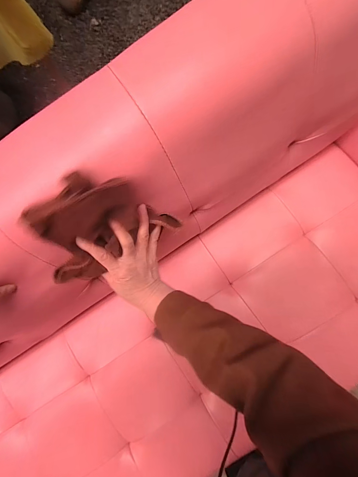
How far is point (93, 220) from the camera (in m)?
0.320
